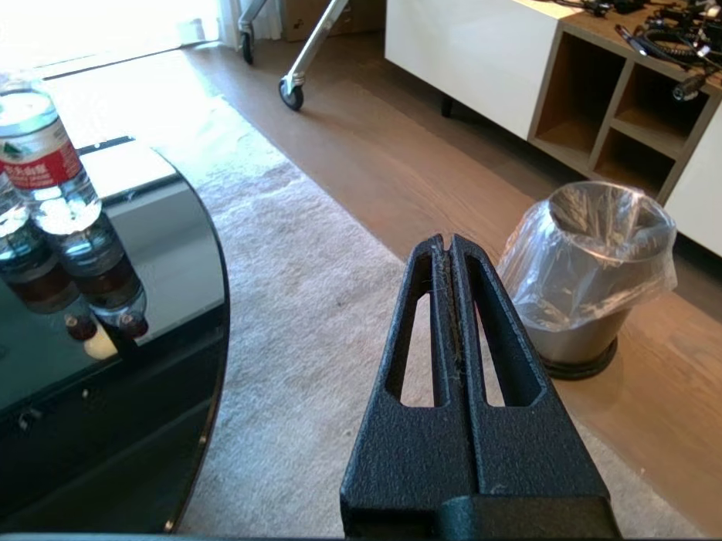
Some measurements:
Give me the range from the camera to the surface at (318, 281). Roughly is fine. 4 feet
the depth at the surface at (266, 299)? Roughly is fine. 3 feet
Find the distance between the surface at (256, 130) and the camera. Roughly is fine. 5 feet
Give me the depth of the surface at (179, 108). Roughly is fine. 5 feet
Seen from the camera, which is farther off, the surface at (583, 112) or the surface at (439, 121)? the surface at (439, 121)
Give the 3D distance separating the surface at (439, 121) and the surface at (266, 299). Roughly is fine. 3 feet
